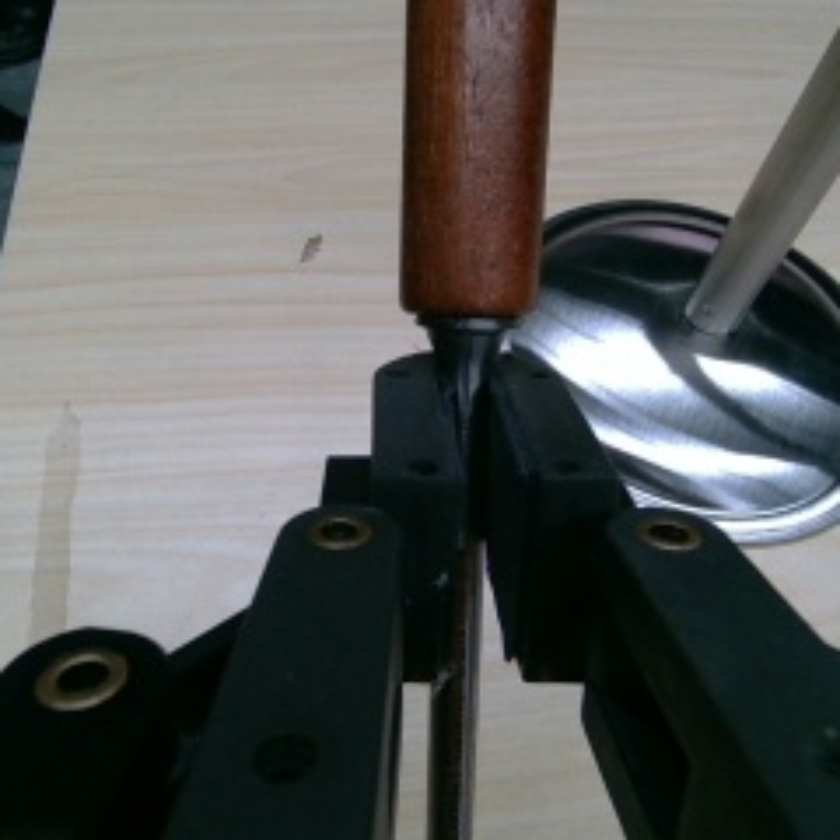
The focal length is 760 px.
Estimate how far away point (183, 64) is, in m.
0.339
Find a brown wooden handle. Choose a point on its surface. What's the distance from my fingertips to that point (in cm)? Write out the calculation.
Where the fingertips would meet: pixel (477, 434), depth ≈ 11.2 cm
Brown wooden handle: pixel (477, 61), depth ≈ 9.0 cm
Forward = object depth - fingertip depth = 9.0 - 11.2 = -2.2 cm
Right of the fingertips ≈ -0.2 cm
Down from the fingertips ≈ -4.5 cm
Total distance = sqrt(forward^2 + right^2 + down^2) = sqrt((-2.2)^2 + (-0.2)^2 + (-4.5)^2) = 5.0 cm
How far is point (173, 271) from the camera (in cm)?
27.3
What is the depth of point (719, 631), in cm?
6.1
